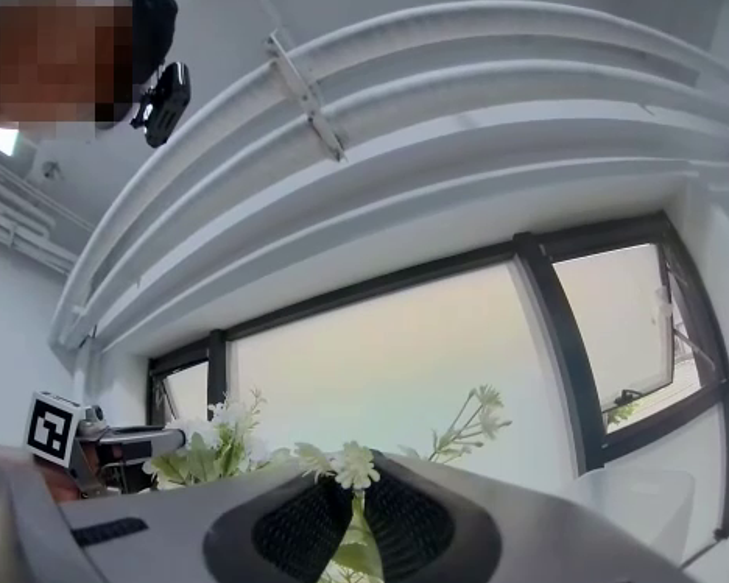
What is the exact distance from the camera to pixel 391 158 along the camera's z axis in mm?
789

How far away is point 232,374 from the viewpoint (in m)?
1.184

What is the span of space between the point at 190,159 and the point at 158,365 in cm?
151.5

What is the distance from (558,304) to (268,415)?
1367 millimetres

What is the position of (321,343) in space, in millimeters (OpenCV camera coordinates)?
(-204, 244, 1078)

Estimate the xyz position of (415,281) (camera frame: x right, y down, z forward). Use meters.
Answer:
(0.218, -0.046, 1.012)

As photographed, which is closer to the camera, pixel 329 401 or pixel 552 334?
pixel 552 334

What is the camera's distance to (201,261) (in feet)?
3.235

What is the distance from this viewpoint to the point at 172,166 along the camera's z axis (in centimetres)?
59.8

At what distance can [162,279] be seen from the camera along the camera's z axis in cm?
101.2

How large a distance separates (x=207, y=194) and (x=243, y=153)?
0.200 metres

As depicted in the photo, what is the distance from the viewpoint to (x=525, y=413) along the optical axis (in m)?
0.692

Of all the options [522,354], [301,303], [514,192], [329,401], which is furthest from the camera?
[301,303]

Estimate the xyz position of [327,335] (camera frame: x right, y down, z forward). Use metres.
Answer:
(-0.173, 0.207, 1.085)

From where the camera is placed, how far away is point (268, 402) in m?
1.046

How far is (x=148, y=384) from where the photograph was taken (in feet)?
4.273

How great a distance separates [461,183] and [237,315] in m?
1.147

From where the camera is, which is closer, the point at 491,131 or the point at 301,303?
the point at 491,131

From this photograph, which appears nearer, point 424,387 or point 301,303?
point 424,387

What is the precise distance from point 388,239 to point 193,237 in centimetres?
79.8

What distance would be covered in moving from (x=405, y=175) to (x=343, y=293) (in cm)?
54.9

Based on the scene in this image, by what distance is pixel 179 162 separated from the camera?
602 mm

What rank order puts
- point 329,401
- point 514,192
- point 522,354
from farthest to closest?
point 329,401 → point 522,354 → point 514,192
